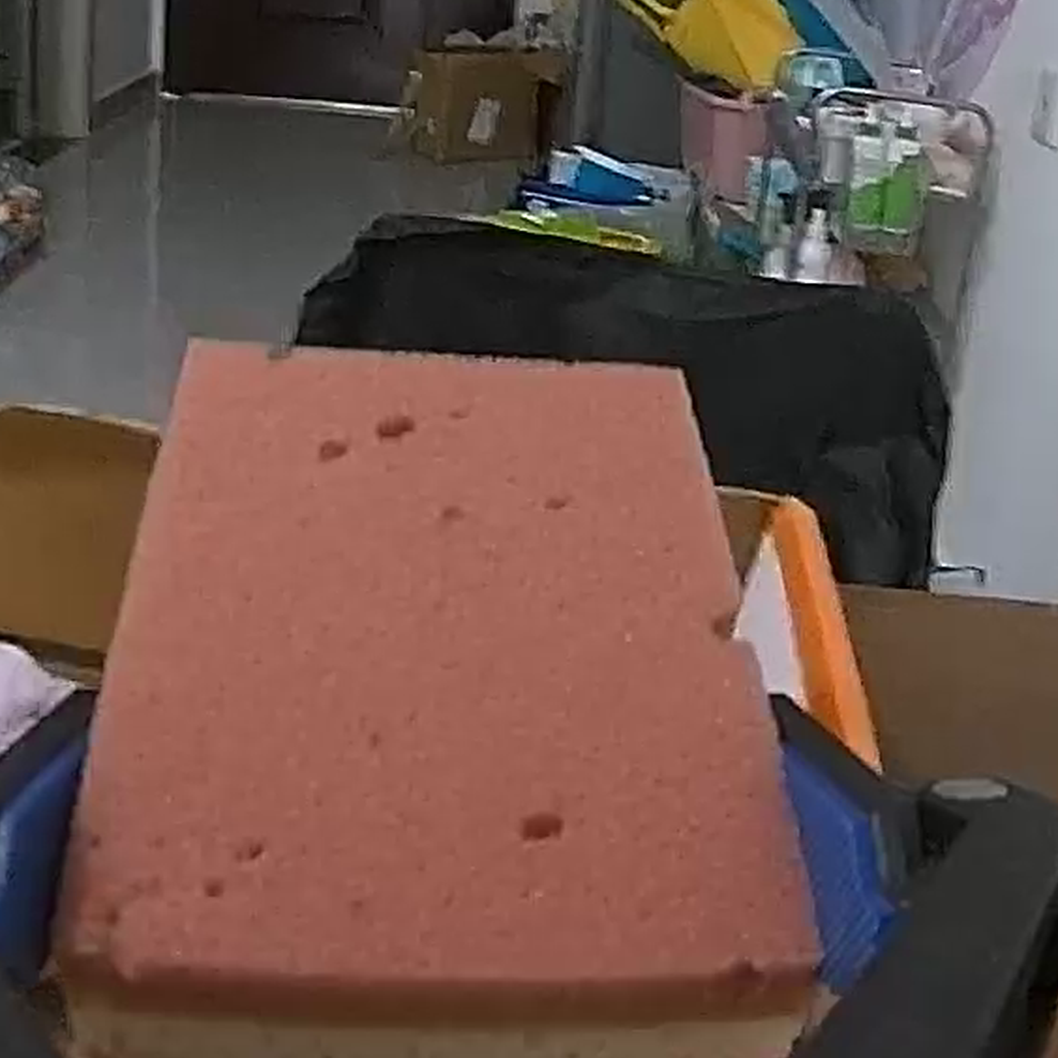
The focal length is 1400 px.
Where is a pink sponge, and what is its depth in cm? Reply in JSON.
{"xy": [434, 775], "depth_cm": 12.0}
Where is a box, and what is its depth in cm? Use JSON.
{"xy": [477, 98], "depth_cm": 400.9}
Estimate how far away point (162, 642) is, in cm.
13.1
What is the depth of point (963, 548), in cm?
169.9
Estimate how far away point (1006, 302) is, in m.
1.642
